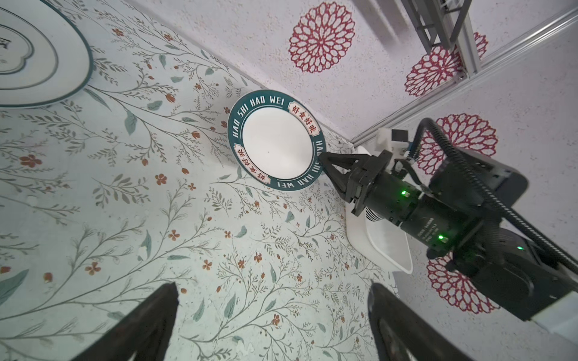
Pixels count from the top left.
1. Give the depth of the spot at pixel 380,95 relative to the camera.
68.8 cm
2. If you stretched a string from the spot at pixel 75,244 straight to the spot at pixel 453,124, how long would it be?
95.1 cm
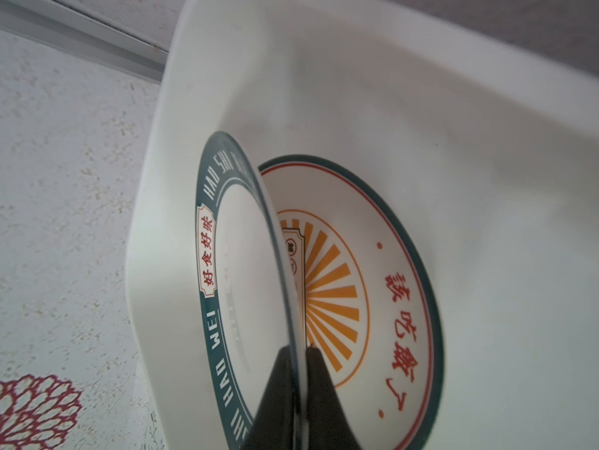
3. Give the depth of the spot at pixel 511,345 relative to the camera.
10.3 cm
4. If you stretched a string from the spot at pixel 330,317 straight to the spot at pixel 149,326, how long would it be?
16.3 cm
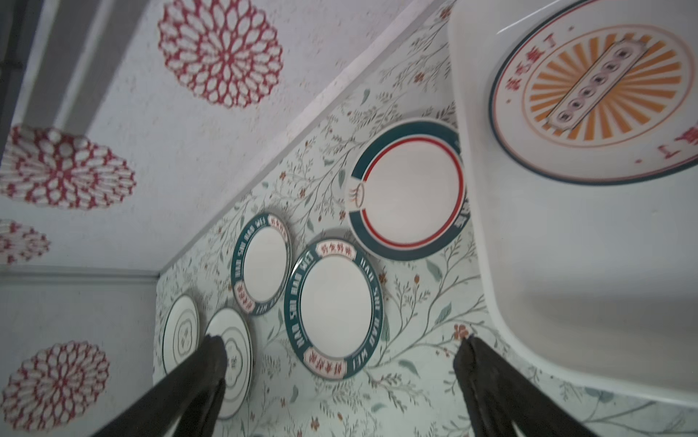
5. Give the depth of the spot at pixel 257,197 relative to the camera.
54.4 cm
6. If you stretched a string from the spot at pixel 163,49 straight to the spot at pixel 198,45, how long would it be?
4.7 cm
